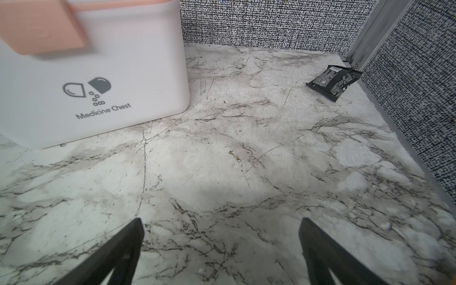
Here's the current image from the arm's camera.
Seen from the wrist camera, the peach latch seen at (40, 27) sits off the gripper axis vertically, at 10.3 cm up.
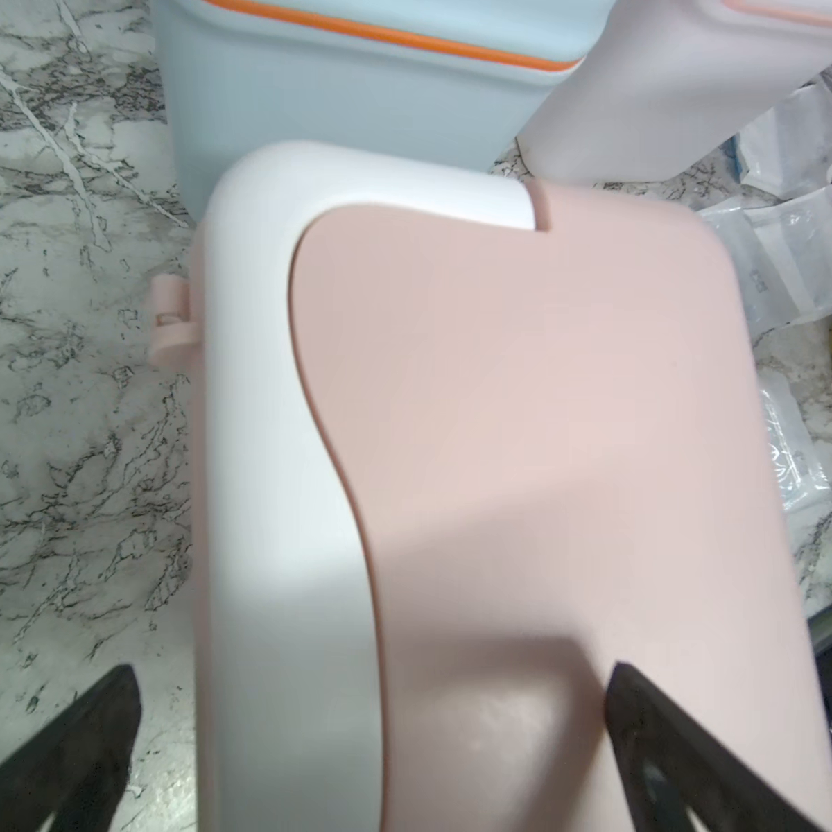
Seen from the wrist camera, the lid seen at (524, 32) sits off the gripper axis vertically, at 12.5 cm up.
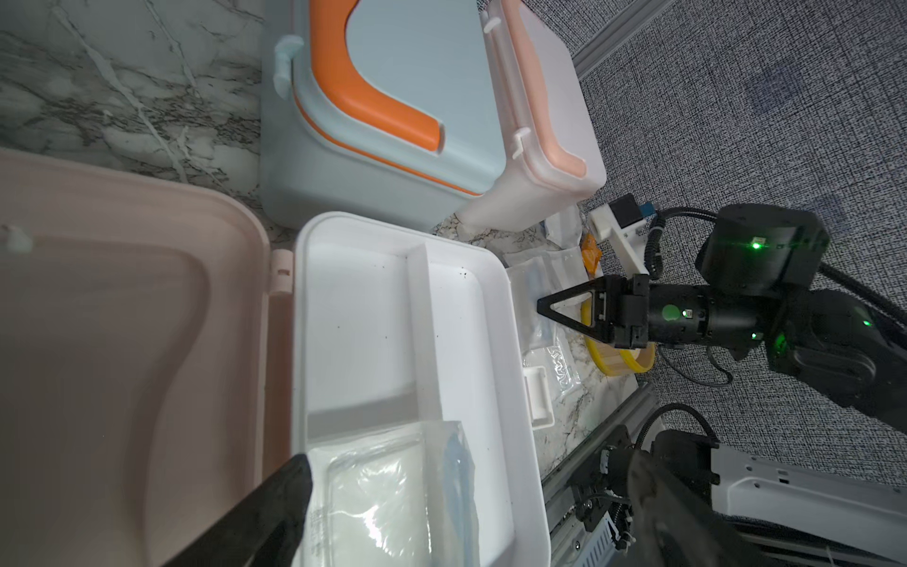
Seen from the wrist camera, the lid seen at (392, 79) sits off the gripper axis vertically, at 10.7 cm up.
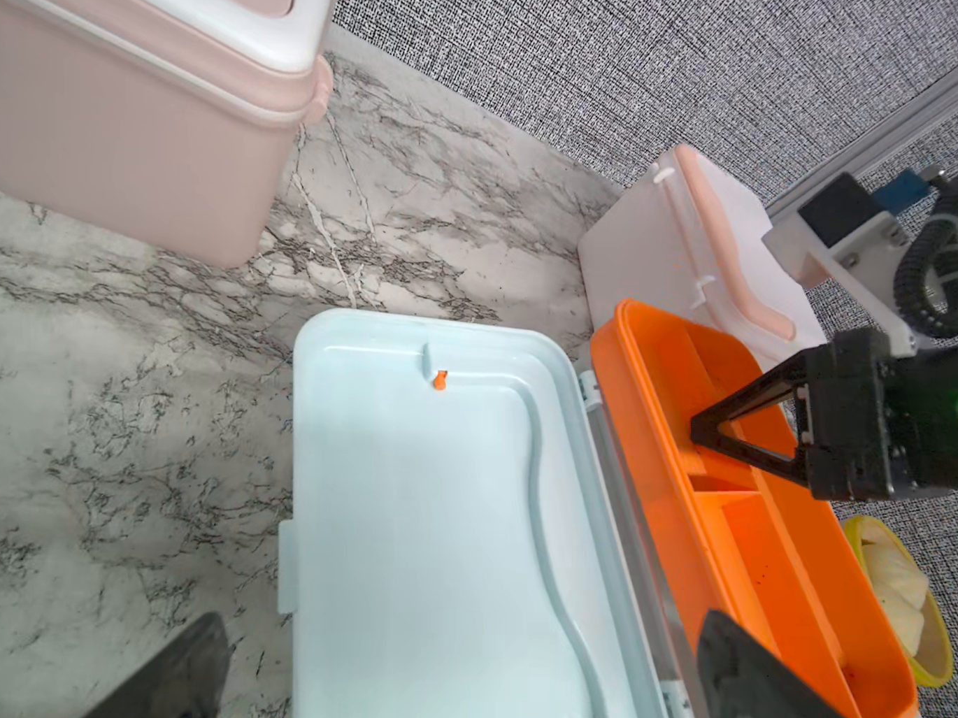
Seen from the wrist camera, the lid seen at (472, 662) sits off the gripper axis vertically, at 10.2 cm down.
